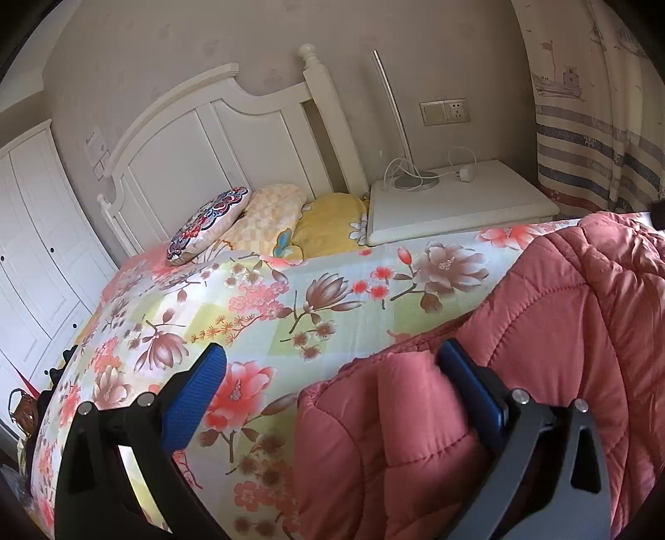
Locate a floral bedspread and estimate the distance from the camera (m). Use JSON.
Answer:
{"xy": [258, 308], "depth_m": 0.290}

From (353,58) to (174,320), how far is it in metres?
0.91

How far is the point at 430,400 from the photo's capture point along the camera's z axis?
81mm

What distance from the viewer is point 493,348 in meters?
0.10

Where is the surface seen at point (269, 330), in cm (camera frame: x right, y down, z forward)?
(-6.3, 5.9, 25.8)

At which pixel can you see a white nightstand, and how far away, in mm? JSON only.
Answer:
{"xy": [453, 204], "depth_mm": 615}

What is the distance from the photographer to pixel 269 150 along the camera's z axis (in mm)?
868

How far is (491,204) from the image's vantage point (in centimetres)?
55.8

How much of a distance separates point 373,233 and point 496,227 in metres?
0.32

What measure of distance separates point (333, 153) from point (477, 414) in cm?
92.2

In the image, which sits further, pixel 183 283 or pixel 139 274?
pixel 139 274

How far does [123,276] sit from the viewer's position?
105.8cm

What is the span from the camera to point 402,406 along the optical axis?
0.08 m

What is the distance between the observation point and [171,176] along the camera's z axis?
97.1 cm

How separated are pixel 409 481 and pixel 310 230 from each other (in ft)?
2.44

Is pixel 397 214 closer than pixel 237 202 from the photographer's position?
Yes

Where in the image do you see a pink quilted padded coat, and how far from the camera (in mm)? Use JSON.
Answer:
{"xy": [540, 332], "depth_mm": 90}

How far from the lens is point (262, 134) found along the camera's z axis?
2.724 ft

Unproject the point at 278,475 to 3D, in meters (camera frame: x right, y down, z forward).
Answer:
(-0.037, 0.143, 0.138)

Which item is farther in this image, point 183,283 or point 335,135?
point 335,135
